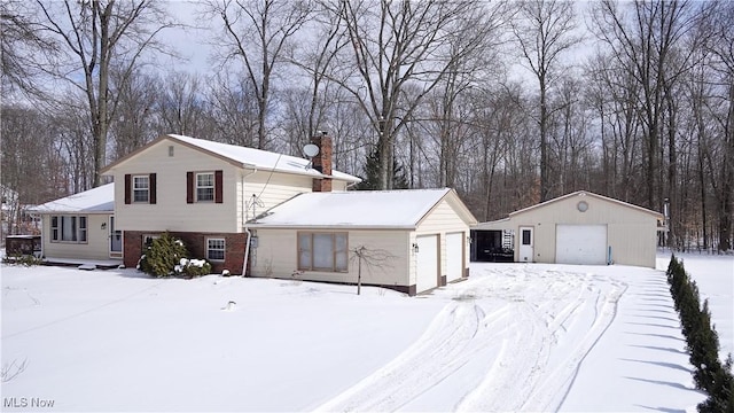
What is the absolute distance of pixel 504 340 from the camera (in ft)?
31.0

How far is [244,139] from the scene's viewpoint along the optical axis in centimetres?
3859

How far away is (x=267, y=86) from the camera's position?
3262cm

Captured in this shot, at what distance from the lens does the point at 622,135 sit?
41375mm

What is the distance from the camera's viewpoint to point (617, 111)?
38.3 metres

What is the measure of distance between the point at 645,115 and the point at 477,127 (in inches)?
626

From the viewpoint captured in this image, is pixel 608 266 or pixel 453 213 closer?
pixel 453 213

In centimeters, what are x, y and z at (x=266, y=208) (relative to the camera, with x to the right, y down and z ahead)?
(-356, 6, 1859)

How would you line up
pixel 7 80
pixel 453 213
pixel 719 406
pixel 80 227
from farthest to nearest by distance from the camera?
pixel 80 227 → pixel 453 213 → pixel 7 80 → pixel 719 406

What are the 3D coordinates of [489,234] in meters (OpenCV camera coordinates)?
(6.69, 1.54, 28.70)

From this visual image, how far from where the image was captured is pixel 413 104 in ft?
90.7

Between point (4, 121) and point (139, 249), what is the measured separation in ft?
29.8

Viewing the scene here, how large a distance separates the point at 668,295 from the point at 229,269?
1363 cm

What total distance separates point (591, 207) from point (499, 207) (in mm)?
17500

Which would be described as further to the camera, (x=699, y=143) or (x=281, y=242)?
(x=699, y=143)

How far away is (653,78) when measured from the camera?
3425 centimetres

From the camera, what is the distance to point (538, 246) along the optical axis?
26.3m

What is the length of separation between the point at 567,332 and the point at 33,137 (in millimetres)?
26325

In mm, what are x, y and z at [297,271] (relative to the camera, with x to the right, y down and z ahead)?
(-2239, 2091, 16922)

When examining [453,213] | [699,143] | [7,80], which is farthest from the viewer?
[699,143]

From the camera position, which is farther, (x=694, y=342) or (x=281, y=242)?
(x=281, y=242)

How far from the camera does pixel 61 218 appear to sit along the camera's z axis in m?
23.1

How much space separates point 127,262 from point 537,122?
2803 cm
